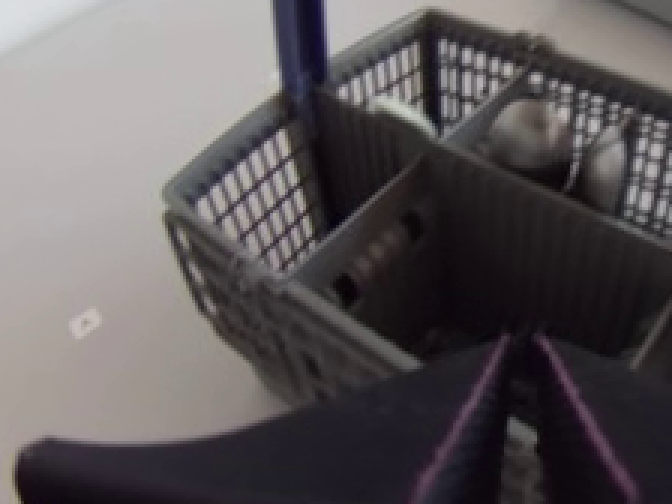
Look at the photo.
Q1. Tell me the distance from the camera to pixel (304, 28). Reply in plain English.
A1. Close to 9.1 inches.

Q2. How far from the camera would you say pixel (136, 352) is? Reply in plain English.
A2. 13.4 inches.

Q3. Compute the depth of pixel (88, 268) in camera coordinates. Reply in plain English.
A3. 15.2 inches, roughly.

Q4. am i right that pixel (298, 55) is further from camera than pixel (265, 94)
(Y/N)
A4. N.

Q5. Out of pixel (121, 34) and pixel (478, 244), which one is the farther away? Reply in plain English.
A5. Pixel (121, 34) is the more distant one.

Q6. How far are pixel (265, 94) and pixel (304, 28) from each other? Reply in plain English.
A6. The distance is about 9.8 inches.

